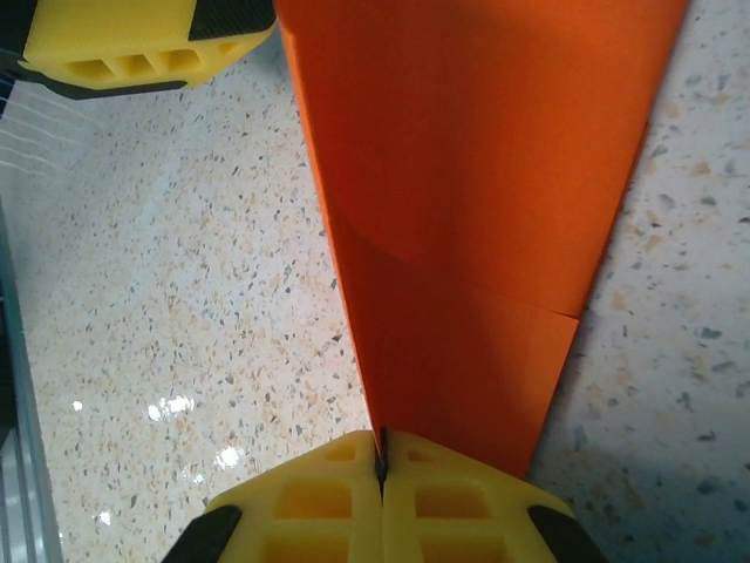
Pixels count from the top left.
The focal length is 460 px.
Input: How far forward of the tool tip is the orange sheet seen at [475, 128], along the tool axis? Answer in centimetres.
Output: About 3.9 centimeters.
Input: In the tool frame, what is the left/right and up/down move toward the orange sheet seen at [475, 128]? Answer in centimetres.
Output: It's 2.0 centimeters to the right and 5.9 centimeters up.
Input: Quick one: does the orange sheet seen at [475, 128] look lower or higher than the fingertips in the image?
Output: The orange sheet seen at [475, 128] is higher in the image.
